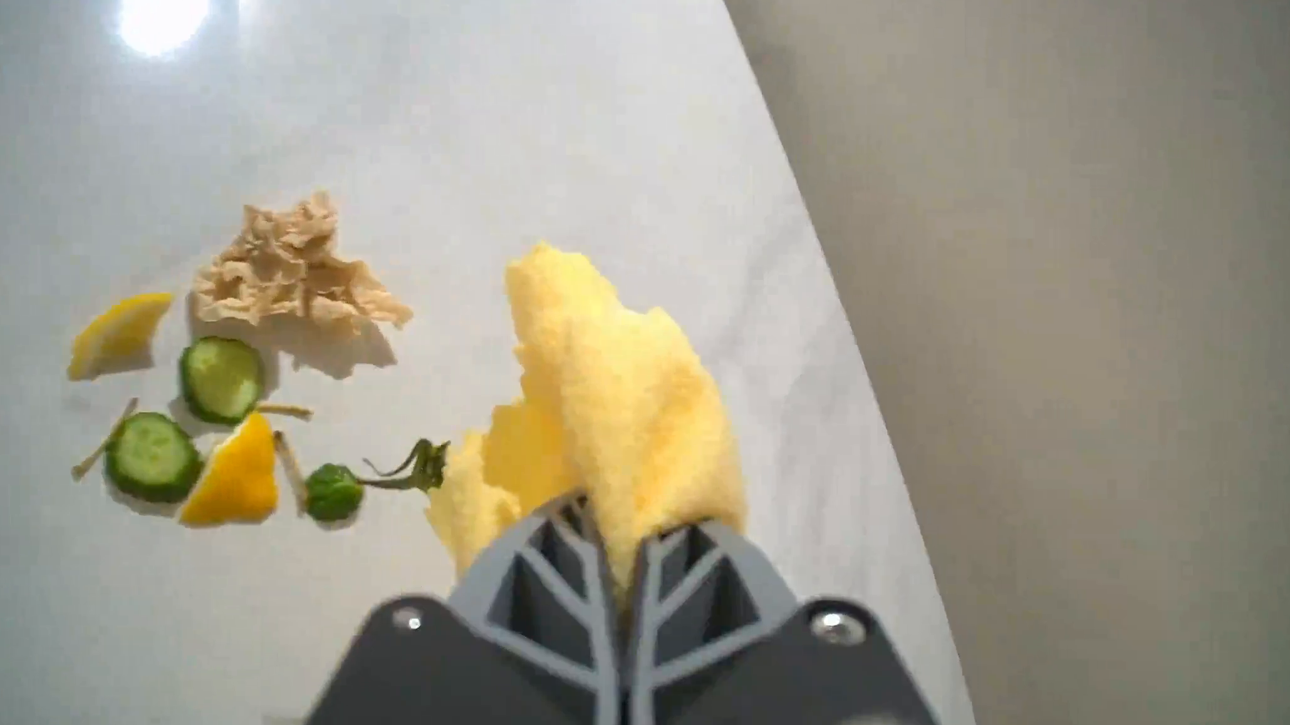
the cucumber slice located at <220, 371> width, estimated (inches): 1
